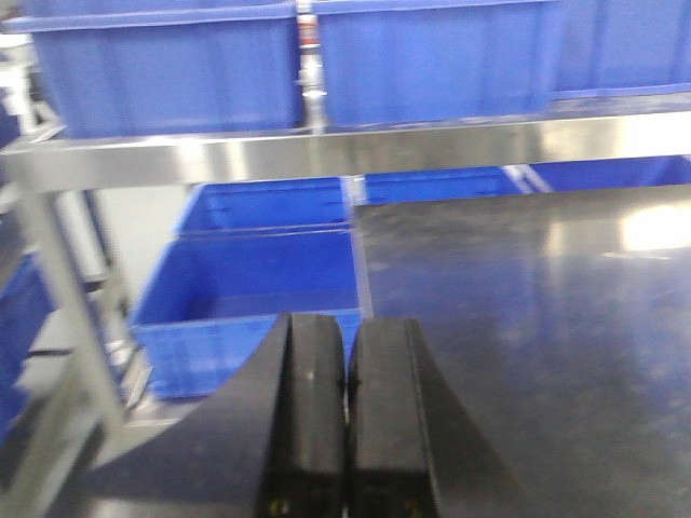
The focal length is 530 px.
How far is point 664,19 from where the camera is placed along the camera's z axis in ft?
2.61

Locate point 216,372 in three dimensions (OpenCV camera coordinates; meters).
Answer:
(-0.222, 0.266, 1.040)

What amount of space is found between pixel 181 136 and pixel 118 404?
0.52 metres

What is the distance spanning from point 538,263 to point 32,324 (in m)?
1.37

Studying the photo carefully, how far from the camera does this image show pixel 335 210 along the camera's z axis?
163.9cm

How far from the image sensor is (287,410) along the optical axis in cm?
8.7

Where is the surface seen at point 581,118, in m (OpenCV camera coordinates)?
(0.326, -0.154, 0.692)

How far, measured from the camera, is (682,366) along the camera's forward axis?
421 millimetres

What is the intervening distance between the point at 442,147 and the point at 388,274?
0.761 feet

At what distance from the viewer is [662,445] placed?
0.36m

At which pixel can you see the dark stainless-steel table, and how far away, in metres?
(517,324), 0.480 metres

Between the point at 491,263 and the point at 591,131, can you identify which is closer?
the point at 491,263

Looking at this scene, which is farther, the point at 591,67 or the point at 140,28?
the point at 591,67

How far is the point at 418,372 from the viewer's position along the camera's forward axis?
0.314 feet

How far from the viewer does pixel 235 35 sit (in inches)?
27.29

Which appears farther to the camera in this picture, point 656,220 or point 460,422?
point 656,220

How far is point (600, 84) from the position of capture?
0.83 m

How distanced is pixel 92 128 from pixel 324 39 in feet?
1.14
